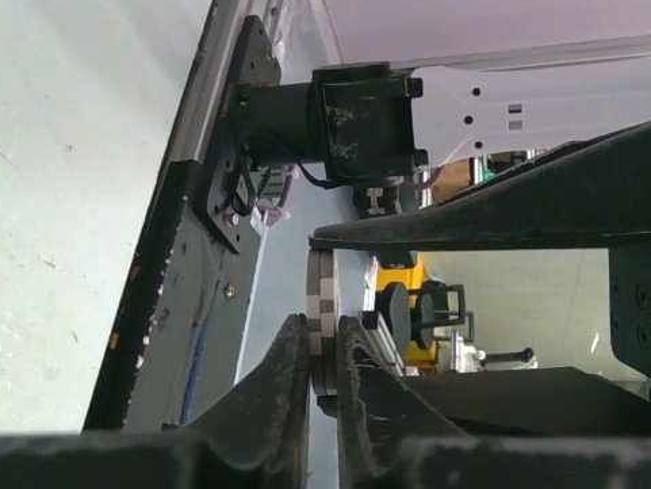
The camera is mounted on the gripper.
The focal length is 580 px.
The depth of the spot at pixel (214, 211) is 412 mm.
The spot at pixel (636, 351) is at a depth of 144 mm.
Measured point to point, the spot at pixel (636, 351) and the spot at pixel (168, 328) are 287 mm apart.
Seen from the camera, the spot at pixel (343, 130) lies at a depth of 409 mm.
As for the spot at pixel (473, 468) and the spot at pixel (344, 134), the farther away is the spot at pixel (344, 134).
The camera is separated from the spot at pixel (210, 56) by 432 mm.
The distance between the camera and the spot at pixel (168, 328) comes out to 368 mm.
